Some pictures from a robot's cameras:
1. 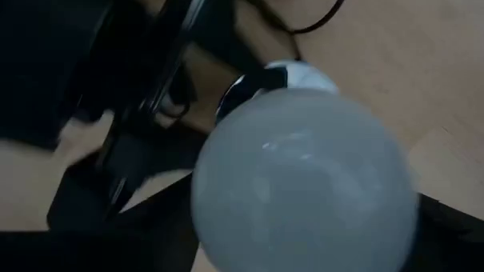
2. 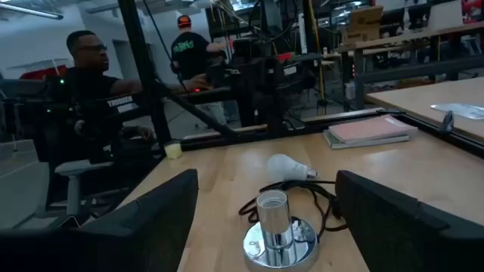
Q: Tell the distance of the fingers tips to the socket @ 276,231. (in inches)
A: 7.9
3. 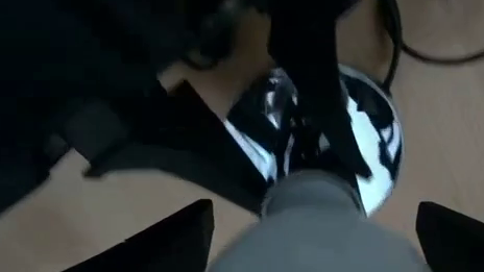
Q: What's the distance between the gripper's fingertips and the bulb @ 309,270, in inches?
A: 1.6
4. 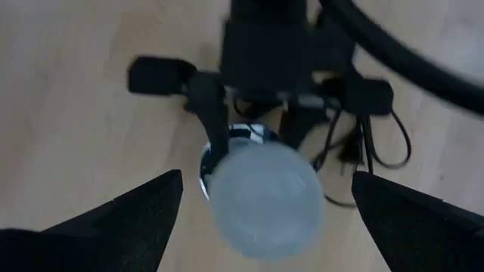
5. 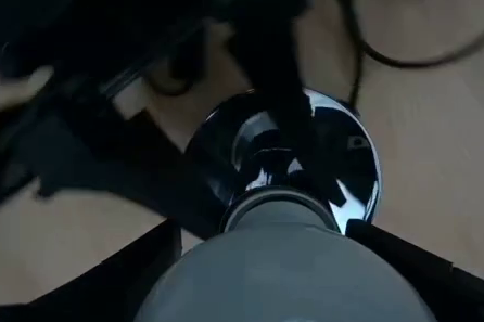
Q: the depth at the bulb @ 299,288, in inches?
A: 2.1
